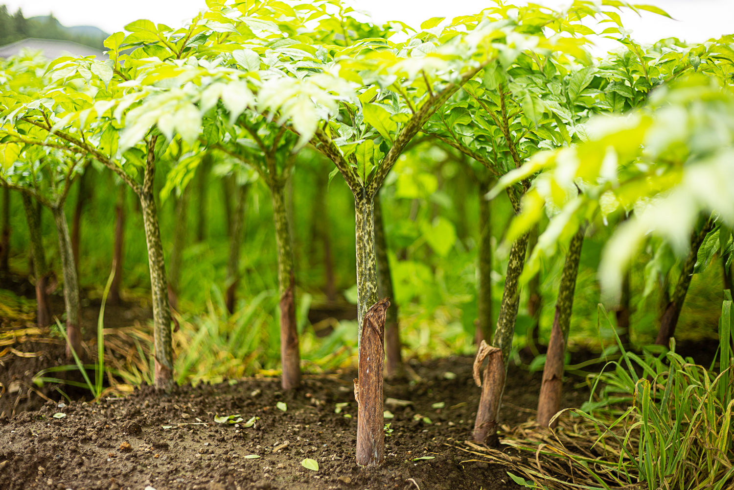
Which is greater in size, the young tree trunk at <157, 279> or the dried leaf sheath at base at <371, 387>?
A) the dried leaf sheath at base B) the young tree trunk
B
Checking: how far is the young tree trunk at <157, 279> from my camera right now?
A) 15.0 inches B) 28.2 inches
B
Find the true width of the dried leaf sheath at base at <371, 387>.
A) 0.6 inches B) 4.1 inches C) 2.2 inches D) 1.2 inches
D
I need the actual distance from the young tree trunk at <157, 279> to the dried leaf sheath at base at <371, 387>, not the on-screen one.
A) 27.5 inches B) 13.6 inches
B
